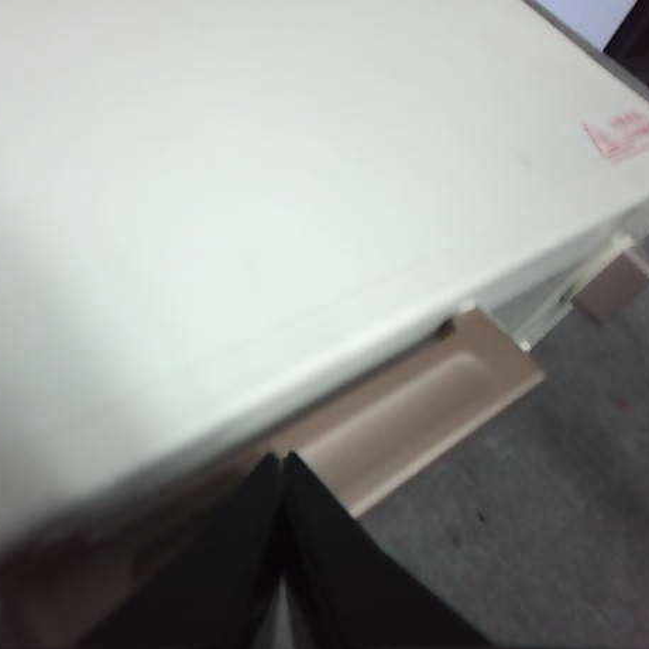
How far is the handle at 428,408 from where the fingertips are? I need it in centimeters. approximately 4.4 centimetres
